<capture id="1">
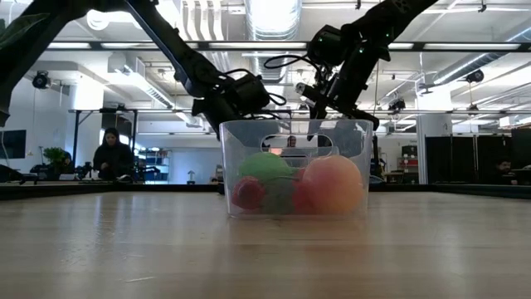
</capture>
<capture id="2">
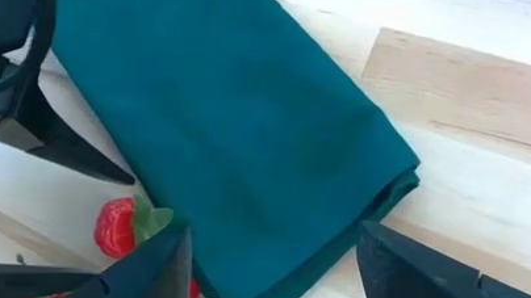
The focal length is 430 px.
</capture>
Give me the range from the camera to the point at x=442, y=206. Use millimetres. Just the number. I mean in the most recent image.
200

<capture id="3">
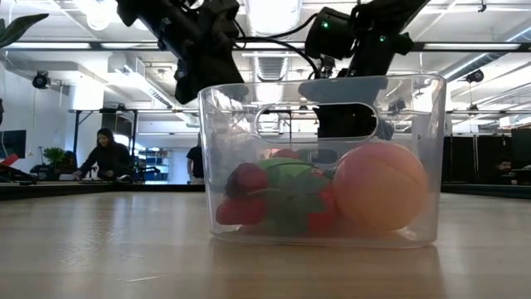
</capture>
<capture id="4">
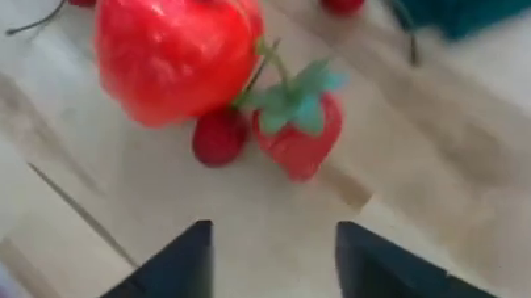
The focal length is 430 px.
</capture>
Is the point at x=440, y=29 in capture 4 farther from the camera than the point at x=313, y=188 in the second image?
nope

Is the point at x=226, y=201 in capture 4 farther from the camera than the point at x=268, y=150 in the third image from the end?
nope

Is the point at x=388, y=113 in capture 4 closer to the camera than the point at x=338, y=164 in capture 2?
yep

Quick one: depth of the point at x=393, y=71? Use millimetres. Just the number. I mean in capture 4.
165

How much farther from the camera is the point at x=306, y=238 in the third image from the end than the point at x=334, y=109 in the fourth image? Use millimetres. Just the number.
50

